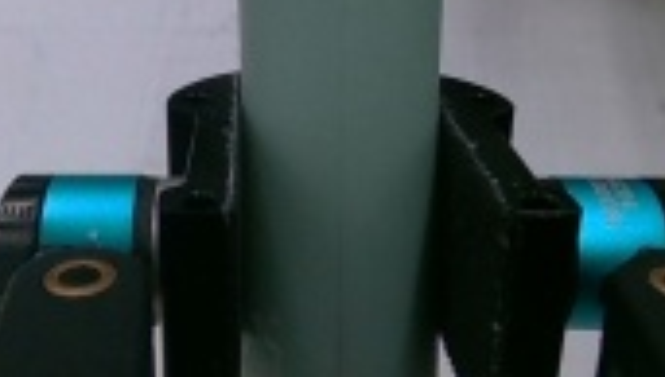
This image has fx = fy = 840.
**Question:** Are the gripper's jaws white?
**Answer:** No, the jaws are black.

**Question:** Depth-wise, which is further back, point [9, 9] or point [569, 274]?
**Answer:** point [9, 9]

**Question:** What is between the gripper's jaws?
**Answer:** A smooth grey-green upright object

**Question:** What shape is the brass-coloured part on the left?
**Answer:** It is a ring with a dark hole in the middle.

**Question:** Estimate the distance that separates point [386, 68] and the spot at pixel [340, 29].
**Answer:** around 0.6 centimeters

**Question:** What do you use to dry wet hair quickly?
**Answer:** A hair dryer

